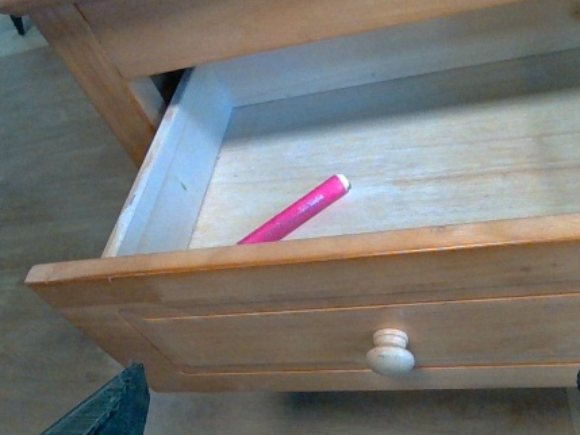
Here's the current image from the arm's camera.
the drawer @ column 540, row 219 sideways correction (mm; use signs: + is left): -82
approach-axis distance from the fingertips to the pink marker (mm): 290
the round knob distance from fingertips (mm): 171
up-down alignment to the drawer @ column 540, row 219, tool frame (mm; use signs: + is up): -25
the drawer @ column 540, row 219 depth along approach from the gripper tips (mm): 118
